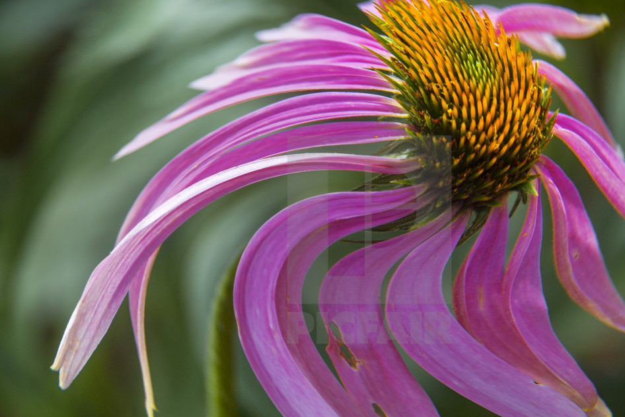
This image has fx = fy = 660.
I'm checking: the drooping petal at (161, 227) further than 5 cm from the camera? yes
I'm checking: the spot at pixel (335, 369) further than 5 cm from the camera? yes
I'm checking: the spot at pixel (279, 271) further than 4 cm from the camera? yes
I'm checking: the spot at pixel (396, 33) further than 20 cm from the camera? no
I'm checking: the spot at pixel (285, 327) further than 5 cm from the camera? yes
